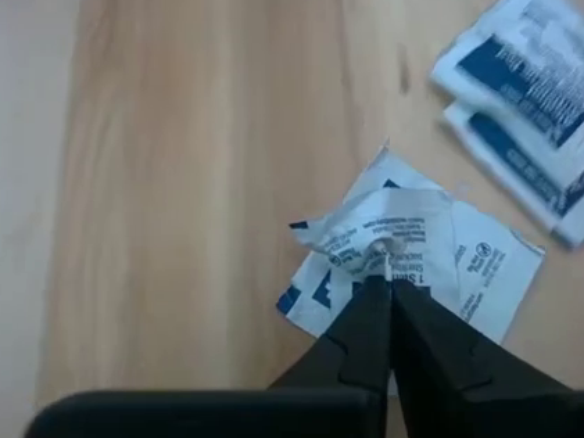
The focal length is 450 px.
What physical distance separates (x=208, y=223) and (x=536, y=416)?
0.09 metres

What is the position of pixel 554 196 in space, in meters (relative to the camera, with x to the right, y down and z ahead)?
(0.069, -0.006, 0.111)

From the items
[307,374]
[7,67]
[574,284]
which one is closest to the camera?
[307,374]

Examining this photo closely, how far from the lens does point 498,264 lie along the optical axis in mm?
107

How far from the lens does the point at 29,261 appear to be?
115 millimetres

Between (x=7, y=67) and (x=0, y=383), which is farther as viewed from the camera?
(x=7, y=67)

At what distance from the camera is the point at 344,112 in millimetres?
122

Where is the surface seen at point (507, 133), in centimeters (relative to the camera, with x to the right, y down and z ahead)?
(5.8, -2.3, 11.5)

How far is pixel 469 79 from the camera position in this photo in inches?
4.74

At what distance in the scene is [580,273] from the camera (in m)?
0.11

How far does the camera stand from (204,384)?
0.10 metres

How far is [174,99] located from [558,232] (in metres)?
0.11

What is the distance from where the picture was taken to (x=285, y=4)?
132 millimetres

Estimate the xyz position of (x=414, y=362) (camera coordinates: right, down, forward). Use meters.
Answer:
(0.022, 0.025, 0.078)

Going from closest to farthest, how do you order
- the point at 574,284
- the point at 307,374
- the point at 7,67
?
the point at 307,374 → the point at 574,284 → the point at 7,67

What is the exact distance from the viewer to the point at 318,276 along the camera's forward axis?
109 millimetres

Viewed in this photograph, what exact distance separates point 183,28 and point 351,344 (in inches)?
4.09

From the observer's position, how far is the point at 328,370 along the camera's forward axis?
0.06 m

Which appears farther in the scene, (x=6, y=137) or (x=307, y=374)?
(x=6, y=137)

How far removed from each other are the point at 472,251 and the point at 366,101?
0.05 m
